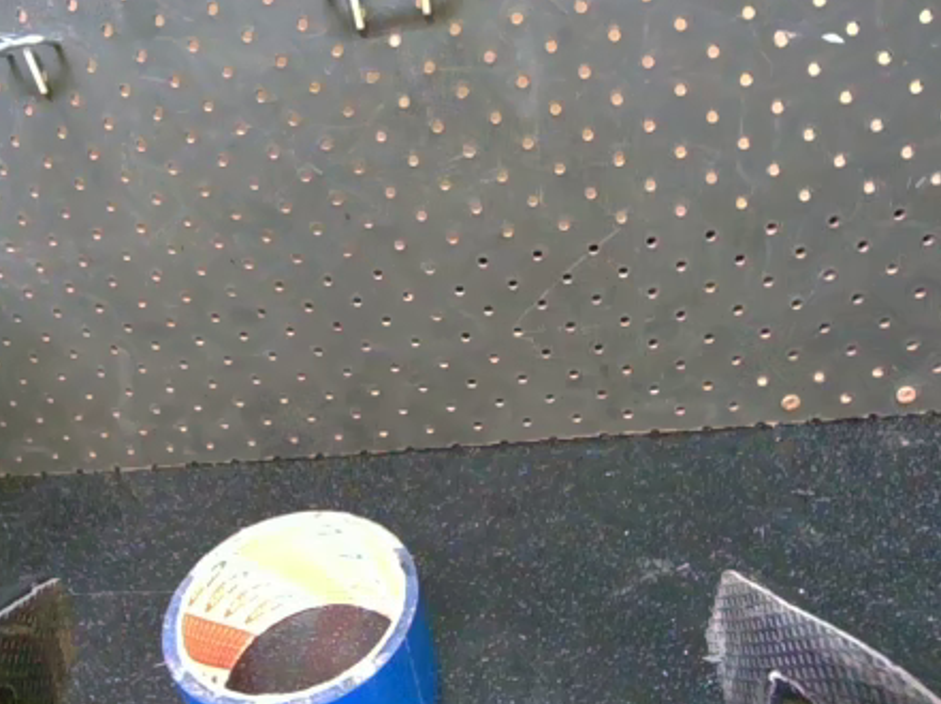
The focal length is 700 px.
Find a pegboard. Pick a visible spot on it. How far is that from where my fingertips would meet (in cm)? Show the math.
Where the fingertips would meet: pixel (392, 586), depth ≈ 9.9 cm
Pegboard: pixel (592, 208), depth ≈ 31.3 cm
Forward = object depth - fingertip depth = 31.3 - 9.9 = 21.4 cm
Right of the fingertips ≈ 9.0 cm
Down from the fingertips ≈ -10.4 cm
Straight-line distance = √(forward² + right² + down²) = √(21.4² + 9.0² + (-10.4)²) = 25.4 cm
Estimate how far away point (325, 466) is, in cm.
38.9
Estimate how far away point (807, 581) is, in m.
0.27
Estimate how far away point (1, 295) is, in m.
0.38
